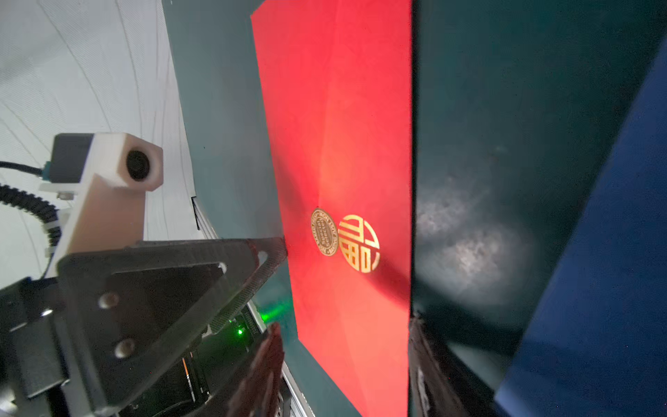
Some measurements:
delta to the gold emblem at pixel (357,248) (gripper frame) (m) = right: 0.008 / up: 0.022 / forward: 0.027
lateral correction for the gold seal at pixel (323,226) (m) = left: 0.009
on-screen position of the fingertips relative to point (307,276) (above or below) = below
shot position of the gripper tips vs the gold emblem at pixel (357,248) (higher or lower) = lower
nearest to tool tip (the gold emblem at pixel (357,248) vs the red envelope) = gold emblem
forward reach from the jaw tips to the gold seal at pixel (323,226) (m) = 0.047
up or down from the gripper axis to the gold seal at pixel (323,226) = up
